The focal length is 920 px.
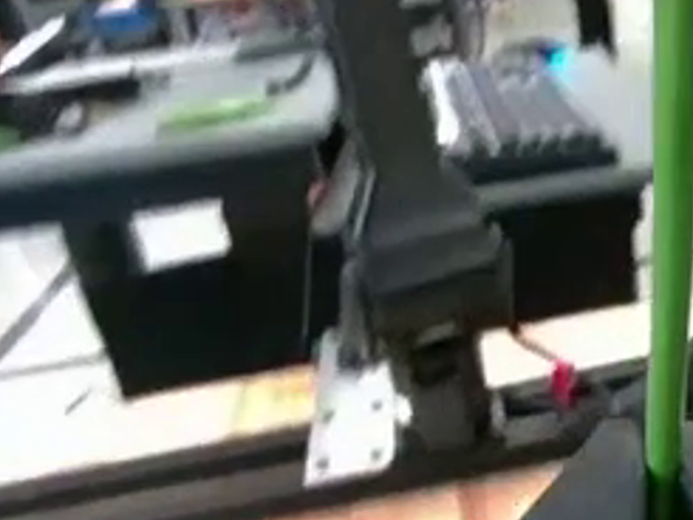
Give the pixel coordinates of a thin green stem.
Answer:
(674, 207)

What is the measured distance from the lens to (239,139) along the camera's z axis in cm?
81.9

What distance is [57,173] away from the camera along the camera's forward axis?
2.765 feet

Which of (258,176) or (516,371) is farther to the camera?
(258,176)

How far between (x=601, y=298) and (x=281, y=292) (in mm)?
294

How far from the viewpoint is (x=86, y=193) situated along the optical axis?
845mm

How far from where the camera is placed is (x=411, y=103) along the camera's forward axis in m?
0.466

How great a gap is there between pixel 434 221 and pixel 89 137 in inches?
20.14

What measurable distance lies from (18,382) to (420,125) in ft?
8.674

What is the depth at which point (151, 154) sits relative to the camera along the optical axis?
831 millimetres

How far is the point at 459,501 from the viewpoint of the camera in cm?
51.0

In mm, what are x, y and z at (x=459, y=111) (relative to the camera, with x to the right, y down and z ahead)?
(117, -153, 948)

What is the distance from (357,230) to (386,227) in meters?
0.015

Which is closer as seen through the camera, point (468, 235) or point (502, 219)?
point (468, 235)

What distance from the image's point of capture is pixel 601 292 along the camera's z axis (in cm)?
82.8

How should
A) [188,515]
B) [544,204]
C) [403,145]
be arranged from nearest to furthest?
[403,145] < [188,515] < [544,204]

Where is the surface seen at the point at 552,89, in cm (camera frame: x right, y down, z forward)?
(22.5, -18.9, 99.1)

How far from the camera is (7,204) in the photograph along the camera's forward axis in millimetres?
859
